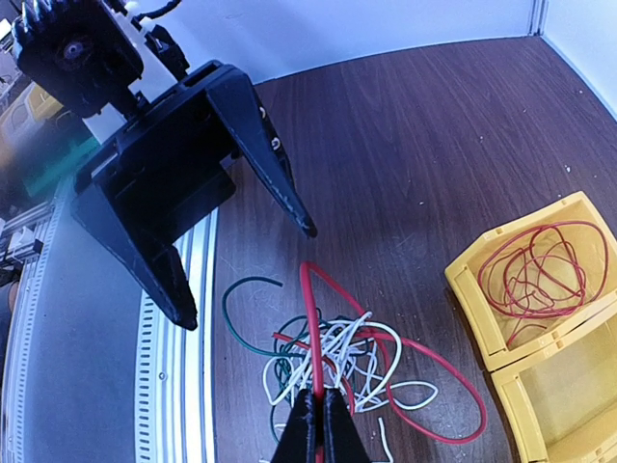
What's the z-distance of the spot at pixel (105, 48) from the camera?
9.0 cm.

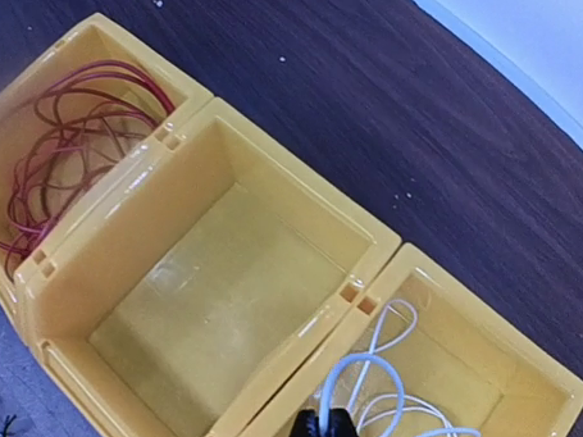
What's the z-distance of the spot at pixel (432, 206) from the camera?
27.8 cm.

